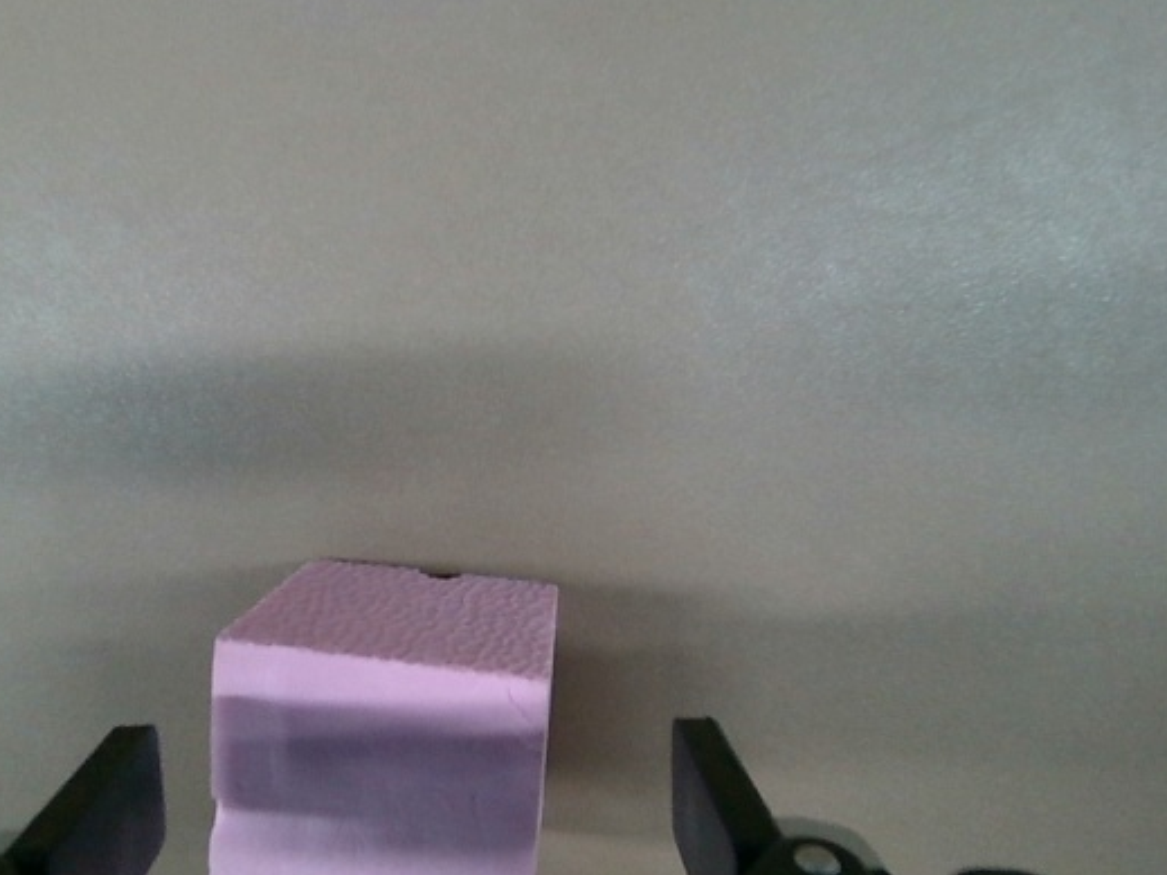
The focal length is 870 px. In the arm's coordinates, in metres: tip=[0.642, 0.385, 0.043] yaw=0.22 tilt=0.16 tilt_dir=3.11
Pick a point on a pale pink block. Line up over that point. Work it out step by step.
Pale pink block: pixel (394, 761)
Going straight down, the gripper lands at: (420, 732)
Error right in the image ≈ 0.000 m
Error up in the image ≈ 0.003 m
Image right, in the arm's axes = (cos(yaw), sin(yaw)) = (cos(0.22), sin(0.22)) = (0.976, 0.218)
Image up, in the arm's axes = (-sin(yaw), cos(yaw)) = (-0.218, 0.976)
Move = error right × image right + error up × image up = 0.000 × (0.976, 0.218) + 0.003 × (-0.218, 0.976) = (-0.001, 0.003) m
Goal = tip + move = (0.642, 0.385) + (-0.001, 0.003) = (0.641, 0.388) m
Length of the move = √((-0.001)² + 0.003²) = 0.003 m
Already lined up (within 0.02 m)? 0.003 < 0.02, so yes
